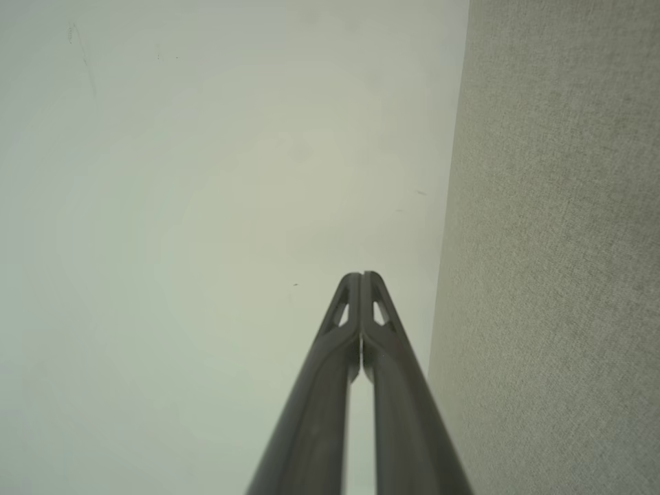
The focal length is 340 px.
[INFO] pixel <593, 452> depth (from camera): 5.9 inches.
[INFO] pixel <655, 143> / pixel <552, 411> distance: 6.1 inches.
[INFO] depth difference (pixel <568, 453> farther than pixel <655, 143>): 1.8 inches.
